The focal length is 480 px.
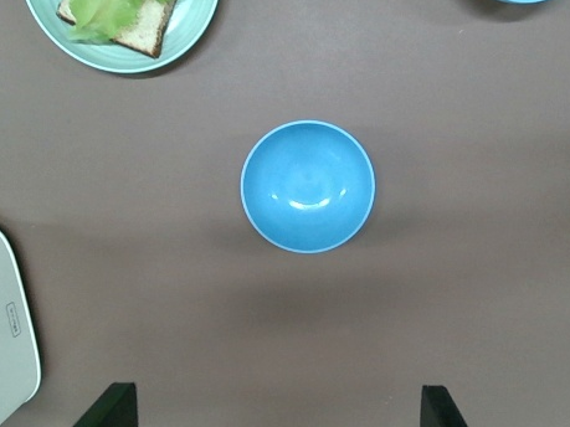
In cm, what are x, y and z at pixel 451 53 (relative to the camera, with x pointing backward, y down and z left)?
(-50.3, -17.0, -17.8)

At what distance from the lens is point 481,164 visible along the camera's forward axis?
522 millimetres

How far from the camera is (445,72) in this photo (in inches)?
19.95

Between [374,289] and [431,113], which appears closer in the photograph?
[431,113]

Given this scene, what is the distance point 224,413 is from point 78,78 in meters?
0.422

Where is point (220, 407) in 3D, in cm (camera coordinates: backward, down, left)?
(-59.0, 23.7, 7.8)

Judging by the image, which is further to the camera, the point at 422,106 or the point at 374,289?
the point at 374,289

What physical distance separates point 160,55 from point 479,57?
0.337 metres

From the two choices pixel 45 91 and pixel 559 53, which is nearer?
pixel 559 53

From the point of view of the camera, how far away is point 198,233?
0.552 metres

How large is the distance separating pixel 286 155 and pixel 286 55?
108 millimetres

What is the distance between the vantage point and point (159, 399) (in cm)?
59.2

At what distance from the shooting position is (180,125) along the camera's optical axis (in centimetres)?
53.1

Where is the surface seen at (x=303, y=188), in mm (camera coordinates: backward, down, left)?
(-521, -27, -21)

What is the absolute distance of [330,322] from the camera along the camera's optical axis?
563 millimetres

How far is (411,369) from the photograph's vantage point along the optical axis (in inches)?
22.40

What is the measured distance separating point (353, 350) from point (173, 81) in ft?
1.208

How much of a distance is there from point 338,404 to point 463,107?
0.377m

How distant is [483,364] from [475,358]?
0.045 ft

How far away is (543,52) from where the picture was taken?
498mm

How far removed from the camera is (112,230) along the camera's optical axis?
21.91 inches
